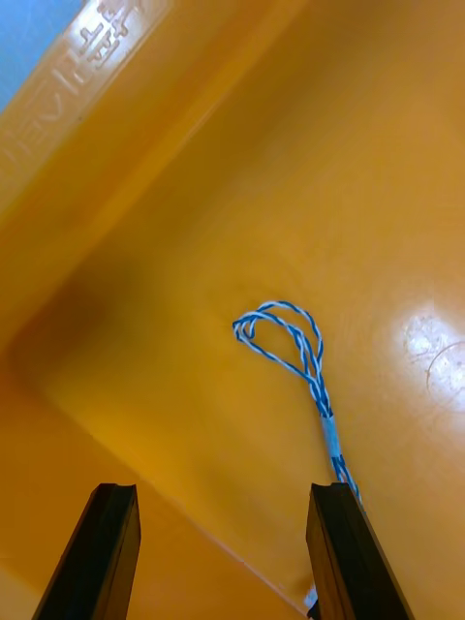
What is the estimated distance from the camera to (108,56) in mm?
86

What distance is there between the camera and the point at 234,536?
0.591 feet

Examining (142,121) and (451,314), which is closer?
(142,121)

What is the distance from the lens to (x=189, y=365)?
0.541ft

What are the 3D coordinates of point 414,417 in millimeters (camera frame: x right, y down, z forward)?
(83, 47, 166)

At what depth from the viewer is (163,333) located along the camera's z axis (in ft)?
0.533

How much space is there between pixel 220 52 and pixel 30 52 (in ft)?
0.249

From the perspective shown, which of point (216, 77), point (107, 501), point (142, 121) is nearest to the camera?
point (107, 501)

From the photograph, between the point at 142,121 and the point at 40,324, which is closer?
the point at 142,121

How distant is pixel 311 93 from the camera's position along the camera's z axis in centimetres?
14.4

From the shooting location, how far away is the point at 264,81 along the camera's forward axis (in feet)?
0.471

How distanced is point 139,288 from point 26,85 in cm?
8.4

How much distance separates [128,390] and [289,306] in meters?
0.079

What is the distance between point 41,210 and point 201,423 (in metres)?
0.109

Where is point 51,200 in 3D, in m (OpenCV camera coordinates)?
(-0.048, -0.030, 0.105)

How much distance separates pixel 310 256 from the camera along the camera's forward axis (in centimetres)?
15.5

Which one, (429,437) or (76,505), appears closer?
(76,505)

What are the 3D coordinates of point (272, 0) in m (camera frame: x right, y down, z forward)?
(0.017, -0.106, 0.129)

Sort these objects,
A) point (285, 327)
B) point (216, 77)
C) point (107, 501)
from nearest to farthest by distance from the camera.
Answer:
point (107, 501) → point (216, 77) → point (285, 327)

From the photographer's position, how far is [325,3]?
13.8 cm

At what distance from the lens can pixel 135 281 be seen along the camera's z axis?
0.519 feet

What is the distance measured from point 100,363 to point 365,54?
0.161 m

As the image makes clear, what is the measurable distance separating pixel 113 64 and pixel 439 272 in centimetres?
13.8
